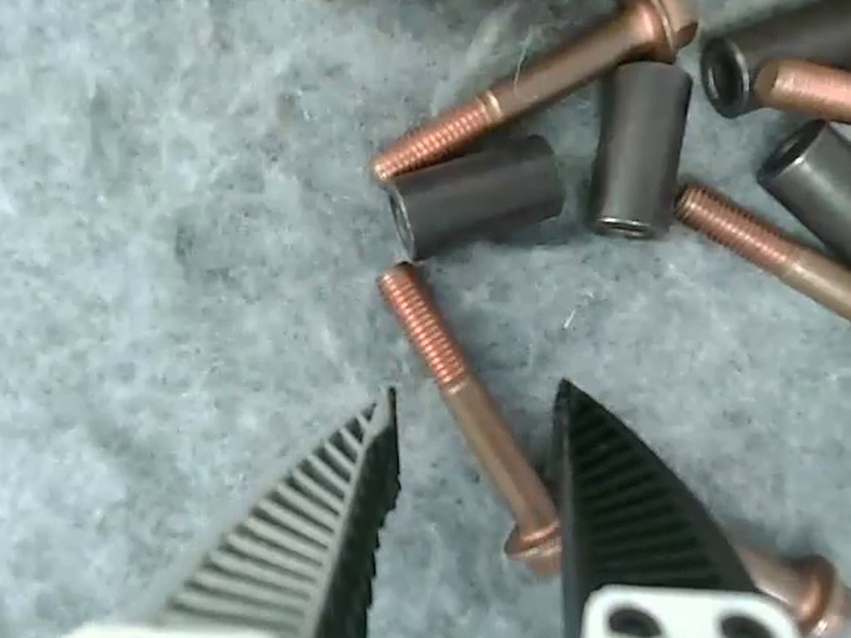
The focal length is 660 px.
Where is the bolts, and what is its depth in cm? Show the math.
Position in the image: (474, 406)
Edges: (402, 265), (552, 571)
Apparent span = √((552 − 402)² + (571 − 265)²) = 341 px
Actual span ≈ 7.2 cm
Depth = focal length × actual span / apparent span = 660 × 7.2 / 341 = 13.9 cm
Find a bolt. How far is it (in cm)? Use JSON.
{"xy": [432, 341], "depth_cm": 14.1}
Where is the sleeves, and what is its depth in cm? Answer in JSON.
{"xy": [477, 194], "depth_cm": 13.5}
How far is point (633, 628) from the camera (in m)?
0.07
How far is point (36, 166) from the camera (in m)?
0.14
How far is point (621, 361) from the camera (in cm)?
15.3
